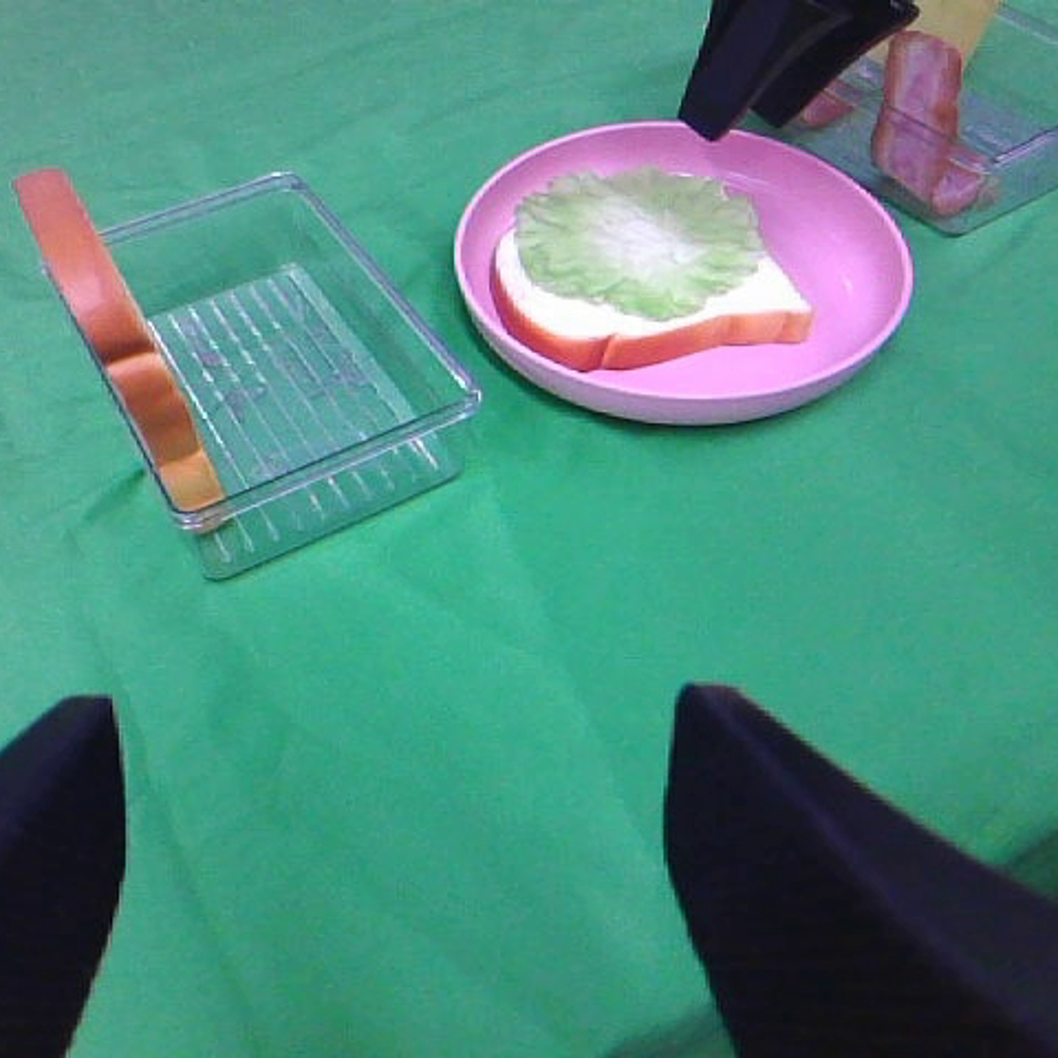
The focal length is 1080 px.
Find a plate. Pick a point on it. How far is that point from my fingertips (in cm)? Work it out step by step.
Where the fingertips would meet: at (389, 766), depth ≈ 12.1 cm
Plate: at (832, 236), depth ≈ 54.4 cm
Ahead = object depth - fingertip depth = 54.4 - 12.1 = 42.3 cm
Right of the fingertips ≈ 21.9 cm
Down from the fingertips ≈ -15.3 cm
Distance = sqrt(ahead^2 + right^2 + down^2) = sqrt(42.3^2 + 21.9^2 + (-15.3)^2) = 50.0 cm
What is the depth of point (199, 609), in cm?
43.4
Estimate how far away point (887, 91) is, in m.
0.554
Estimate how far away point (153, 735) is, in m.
0.398
